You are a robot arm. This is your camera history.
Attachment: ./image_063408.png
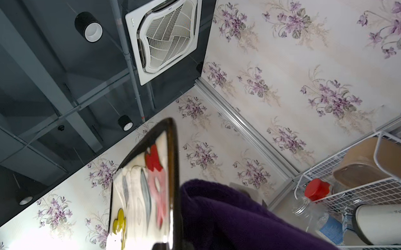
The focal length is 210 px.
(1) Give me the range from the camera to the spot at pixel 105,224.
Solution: 70.2cm
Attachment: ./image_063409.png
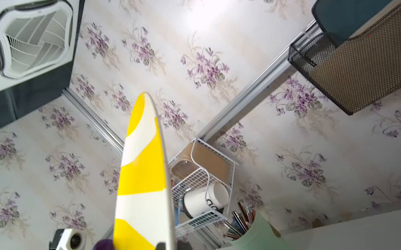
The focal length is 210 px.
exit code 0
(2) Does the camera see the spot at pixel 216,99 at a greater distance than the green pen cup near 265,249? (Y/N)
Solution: Y
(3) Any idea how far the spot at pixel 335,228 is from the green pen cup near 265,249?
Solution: 18.4cm
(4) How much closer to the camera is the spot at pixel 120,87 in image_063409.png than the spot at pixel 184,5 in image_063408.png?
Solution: 154.8cm
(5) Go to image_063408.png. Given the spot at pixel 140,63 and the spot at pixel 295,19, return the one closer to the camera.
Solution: The spot at pixel 295,19
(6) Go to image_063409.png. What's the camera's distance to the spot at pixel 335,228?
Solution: 58.9cm
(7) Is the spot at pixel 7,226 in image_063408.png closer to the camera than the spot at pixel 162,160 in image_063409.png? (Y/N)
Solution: N
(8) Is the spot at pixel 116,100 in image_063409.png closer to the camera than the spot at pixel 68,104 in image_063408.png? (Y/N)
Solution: Y
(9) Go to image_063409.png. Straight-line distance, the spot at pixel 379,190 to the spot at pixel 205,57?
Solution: 51.4cm
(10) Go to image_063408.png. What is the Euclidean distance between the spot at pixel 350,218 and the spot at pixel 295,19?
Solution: 46.6cm
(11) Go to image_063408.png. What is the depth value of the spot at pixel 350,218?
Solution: 55.6cm
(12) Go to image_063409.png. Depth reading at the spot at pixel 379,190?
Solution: 56.3cm
